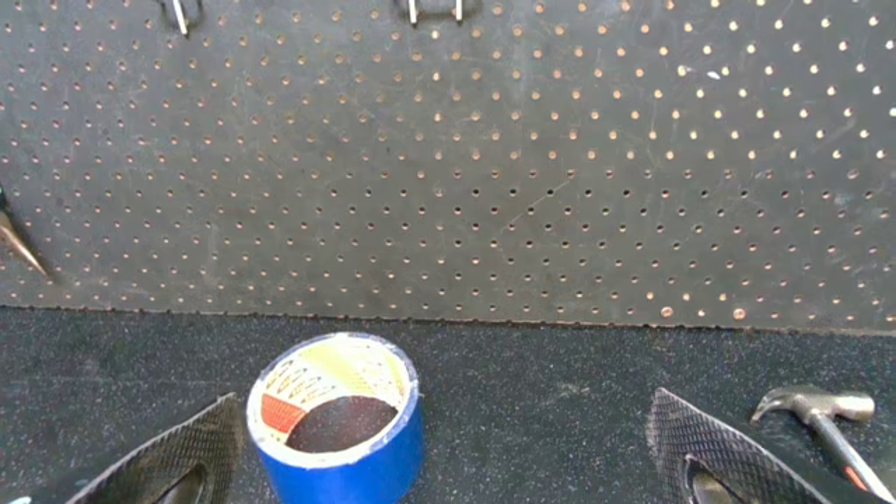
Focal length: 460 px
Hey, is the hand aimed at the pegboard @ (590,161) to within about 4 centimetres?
No.

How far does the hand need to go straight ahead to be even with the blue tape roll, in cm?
6.6 centimetres.

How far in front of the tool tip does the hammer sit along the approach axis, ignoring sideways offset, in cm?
12.2 centimetres.

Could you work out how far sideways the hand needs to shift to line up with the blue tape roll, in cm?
Left by 4.1 centimetres.

